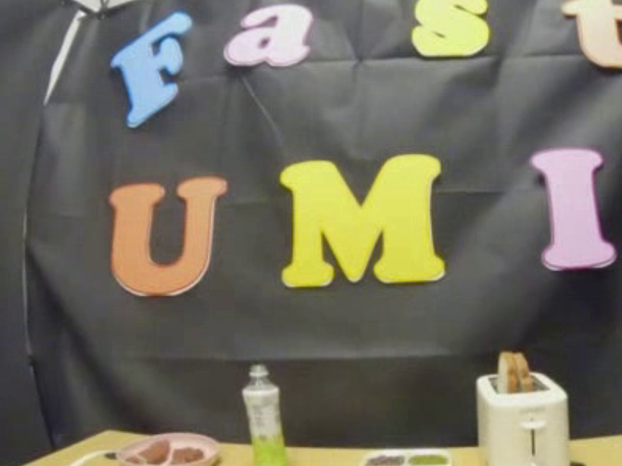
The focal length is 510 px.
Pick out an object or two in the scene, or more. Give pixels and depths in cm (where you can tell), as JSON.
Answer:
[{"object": "green-liquid bottle", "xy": [262, 419], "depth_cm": 80.2}, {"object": "small white dish", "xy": [421, 462]}, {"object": "white toaster", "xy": [523, 430], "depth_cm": 62.3}]

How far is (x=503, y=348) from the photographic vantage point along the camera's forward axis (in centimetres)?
99.3

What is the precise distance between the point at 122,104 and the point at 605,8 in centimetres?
135.7

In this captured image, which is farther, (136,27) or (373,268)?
(136,27)

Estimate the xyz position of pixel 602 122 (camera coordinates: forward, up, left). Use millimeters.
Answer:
(1045, 330, -665)

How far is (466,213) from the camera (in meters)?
1.078

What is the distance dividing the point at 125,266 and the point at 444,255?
0.775 meters

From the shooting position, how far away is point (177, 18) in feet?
4.498

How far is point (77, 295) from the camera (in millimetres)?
1212

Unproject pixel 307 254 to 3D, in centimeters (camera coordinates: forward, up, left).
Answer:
(112.7, -5.2, 0.8)

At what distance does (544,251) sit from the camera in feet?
3.347

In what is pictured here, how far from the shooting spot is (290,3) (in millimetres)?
1305

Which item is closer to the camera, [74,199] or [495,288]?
[495,288]

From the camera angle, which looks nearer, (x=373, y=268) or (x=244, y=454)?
(x=244, y=454)

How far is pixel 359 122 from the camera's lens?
117.5 cm

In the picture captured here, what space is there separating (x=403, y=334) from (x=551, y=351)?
329 millimetres

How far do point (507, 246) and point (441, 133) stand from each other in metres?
0.341

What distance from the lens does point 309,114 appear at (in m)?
1.204
